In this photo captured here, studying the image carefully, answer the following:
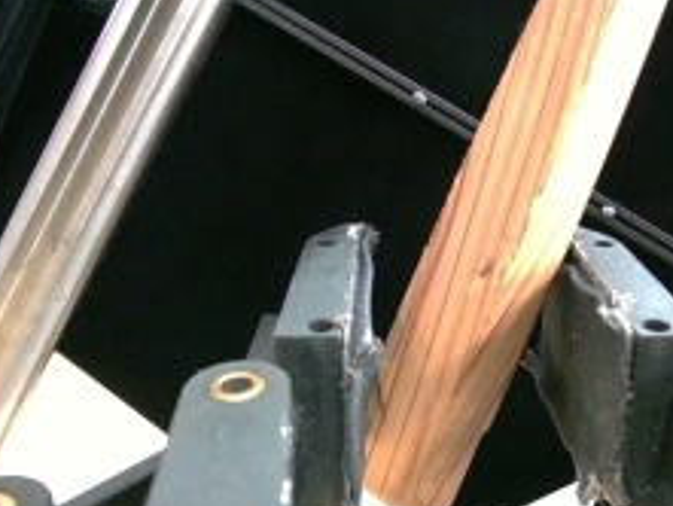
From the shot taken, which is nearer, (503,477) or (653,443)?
(653,443)

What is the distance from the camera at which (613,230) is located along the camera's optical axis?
3.286 ft

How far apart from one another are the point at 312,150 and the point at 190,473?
1072mm

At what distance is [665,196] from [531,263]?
1.021 metres

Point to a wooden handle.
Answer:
[513,193]

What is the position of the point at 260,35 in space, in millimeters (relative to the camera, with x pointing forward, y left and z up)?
(1119, 125, 366)

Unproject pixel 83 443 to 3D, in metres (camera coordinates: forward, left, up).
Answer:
(0.535, 0.192, -0.146)

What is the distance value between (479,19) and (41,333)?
100.1 centimetres

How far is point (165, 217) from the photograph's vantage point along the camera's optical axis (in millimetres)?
1192

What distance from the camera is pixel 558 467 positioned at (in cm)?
105.5

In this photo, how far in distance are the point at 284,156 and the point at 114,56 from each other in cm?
100.7

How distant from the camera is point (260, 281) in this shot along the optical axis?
115.6 cm

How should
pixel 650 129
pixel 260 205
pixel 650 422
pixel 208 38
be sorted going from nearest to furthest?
pixel 650 422 → pixel 208 38 → pixel 650 129 → pixel 260 205

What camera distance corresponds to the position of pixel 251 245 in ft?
3.789

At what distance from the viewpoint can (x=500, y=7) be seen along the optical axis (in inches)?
39.80

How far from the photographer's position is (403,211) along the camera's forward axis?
1083mm

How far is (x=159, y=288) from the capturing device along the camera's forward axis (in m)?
1.207

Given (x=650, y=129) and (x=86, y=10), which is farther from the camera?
(x=86, y=10)
